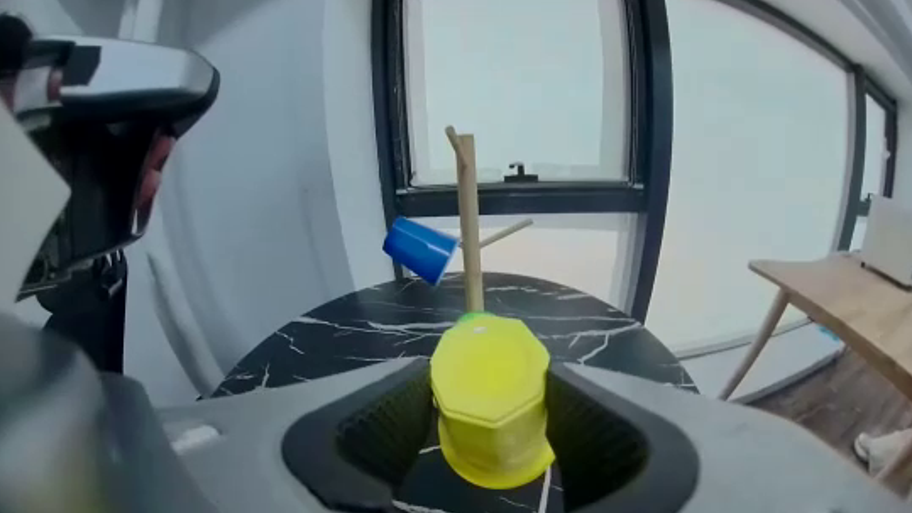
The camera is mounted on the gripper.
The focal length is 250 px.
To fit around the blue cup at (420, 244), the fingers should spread 0.052 m.
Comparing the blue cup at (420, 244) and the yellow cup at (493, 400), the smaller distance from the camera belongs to the yellow cup.
